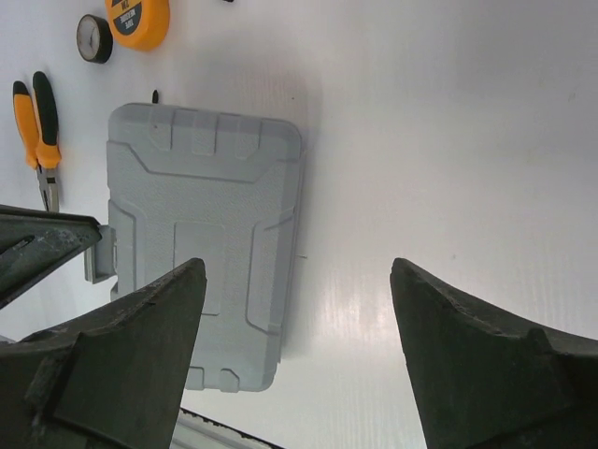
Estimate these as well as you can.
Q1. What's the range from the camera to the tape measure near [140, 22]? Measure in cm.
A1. 29.7

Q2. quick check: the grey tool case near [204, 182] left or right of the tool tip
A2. left

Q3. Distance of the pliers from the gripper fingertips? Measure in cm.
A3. 44.4

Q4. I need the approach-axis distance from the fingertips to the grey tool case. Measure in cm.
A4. 8.2

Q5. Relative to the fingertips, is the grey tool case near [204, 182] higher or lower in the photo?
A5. higher

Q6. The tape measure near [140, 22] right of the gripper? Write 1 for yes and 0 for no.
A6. 0

